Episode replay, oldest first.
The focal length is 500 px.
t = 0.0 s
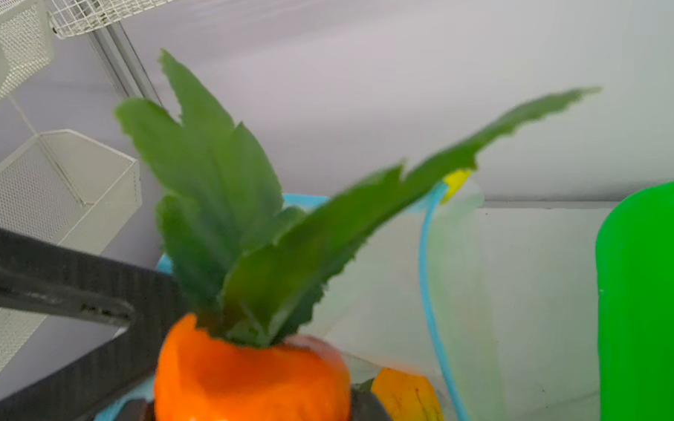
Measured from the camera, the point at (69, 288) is 11.1 cm away.
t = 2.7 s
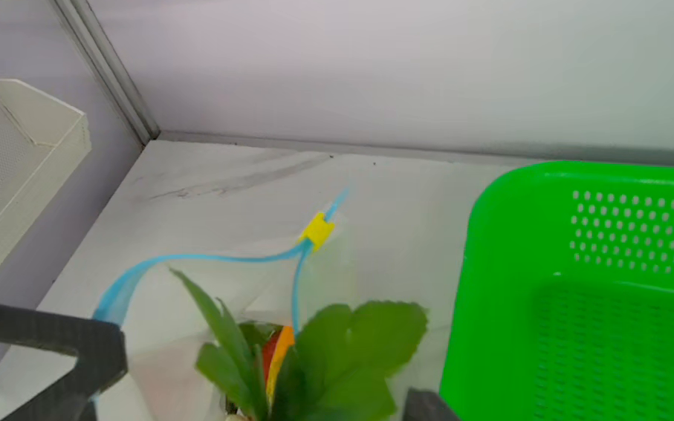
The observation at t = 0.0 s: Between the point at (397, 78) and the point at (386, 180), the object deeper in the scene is the point at (397, 78).
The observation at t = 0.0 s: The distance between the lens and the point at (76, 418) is 10.2 cm.
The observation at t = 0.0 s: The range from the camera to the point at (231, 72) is 58.8 cm.
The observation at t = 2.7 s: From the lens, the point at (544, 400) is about 42.5 cm away.
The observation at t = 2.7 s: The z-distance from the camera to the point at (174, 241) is 59.9 cm.
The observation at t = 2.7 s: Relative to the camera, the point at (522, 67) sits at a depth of 49.8 cm.
